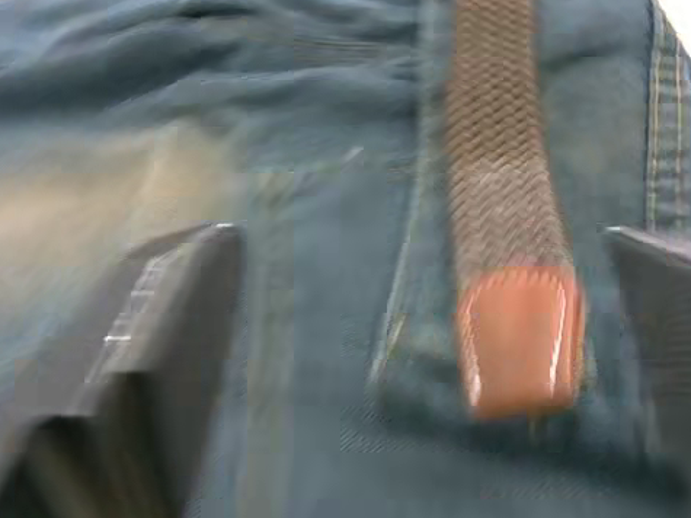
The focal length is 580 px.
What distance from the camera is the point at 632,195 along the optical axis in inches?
6.63

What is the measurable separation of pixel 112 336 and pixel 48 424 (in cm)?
1.1

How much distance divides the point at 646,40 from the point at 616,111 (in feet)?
0.115

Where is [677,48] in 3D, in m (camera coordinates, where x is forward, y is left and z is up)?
(0.192, -0.118, 0.075)

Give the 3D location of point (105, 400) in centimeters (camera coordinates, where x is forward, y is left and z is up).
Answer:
(6.4, 2.6, -1.5)

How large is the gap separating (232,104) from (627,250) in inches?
6.72

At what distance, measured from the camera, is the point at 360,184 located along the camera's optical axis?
0.196 meters

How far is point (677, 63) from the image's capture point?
0.189 metres

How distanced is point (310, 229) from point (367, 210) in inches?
0.78

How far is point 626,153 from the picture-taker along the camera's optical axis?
0.576ft

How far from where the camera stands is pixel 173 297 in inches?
2.88

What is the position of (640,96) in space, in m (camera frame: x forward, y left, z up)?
(0.184, -0.099, 0.055)

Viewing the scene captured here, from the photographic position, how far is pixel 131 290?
74mm

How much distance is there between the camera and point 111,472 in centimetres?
6.9

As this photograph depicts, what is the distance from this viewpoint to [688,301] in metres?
0.077

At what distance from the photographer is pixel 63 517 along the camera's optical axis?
7.0cm
